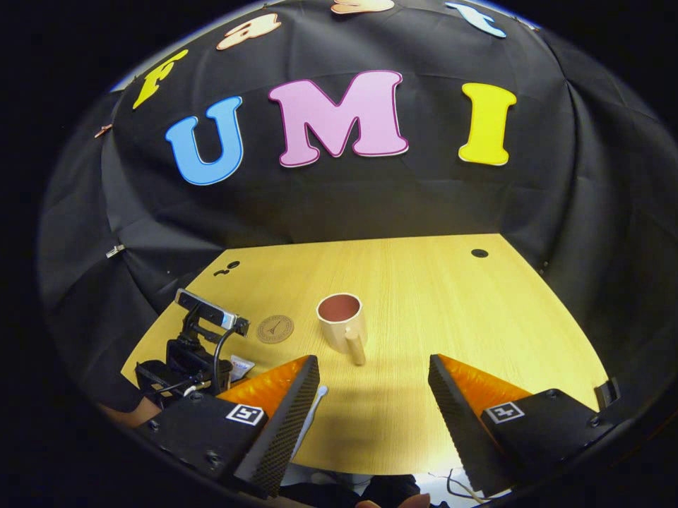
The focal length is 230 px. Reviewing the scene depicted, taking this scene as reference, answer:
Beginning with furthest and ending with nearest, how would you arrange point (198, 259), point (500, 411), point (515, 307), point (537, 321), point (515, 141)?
point (198, 259)
point (515, 141)
point (515, 307)
point (537, 321)
point (500, 411)

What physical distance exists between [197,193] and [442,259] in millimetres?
838

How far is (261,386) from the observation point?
0.322 feet

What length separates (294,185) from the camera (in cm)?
63.0

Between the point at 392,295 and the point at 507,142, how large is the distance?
0.586 meters

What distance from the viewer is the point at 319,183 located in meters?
0.620

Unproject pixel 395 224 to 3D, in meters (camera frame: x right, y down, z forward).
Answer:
(0.174, -0.104, 0.682)

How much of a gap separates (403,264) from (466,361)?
0.346 meters

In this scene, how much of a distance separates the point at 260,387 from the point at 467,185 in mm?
687

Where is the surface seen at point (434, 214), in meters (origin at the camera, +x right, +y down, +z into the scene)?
(0.287, -0.138, 0.638)

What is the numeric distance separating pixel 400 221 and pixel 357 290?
294mm

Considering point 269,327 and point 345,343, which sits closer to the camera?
point 345,343

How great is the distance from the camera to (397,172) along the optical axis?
22.48 inches

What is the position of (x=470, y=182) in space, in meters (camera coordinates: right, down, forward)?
(0.370, -0.241, 0.547)

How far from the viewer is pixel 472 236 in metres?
0.654

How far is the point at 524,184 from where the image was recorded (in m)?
0.500

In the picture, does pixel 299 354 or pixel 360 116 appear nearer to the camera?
pixel 299 354

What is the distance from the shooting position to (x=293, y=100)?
461mm

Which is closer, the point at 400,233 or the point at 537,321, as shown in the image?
the point at 537,321

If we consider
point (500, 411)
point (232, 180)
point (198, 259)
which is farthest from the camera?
point (198, 259)

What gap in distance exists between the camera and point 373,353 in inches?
13.99

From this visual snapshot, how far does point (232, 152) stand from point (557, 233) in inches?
45.13

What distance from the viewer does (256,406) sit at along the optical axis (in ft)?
0.258
